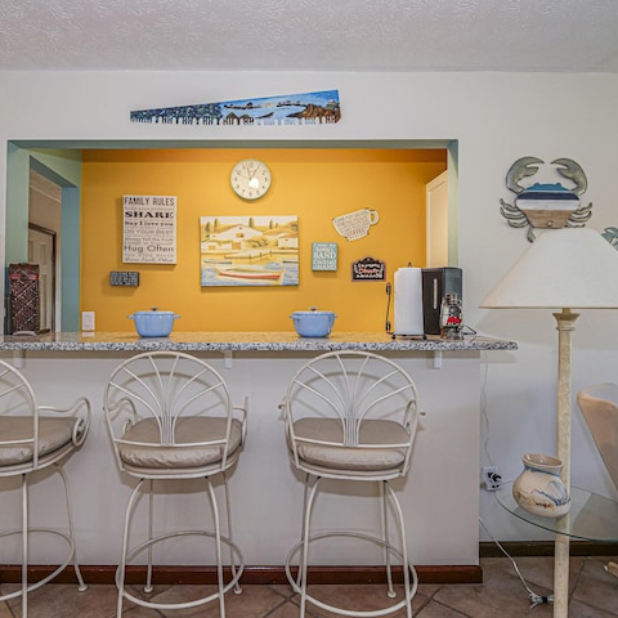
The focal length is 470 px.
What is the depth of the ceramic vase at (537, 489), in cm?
149.7
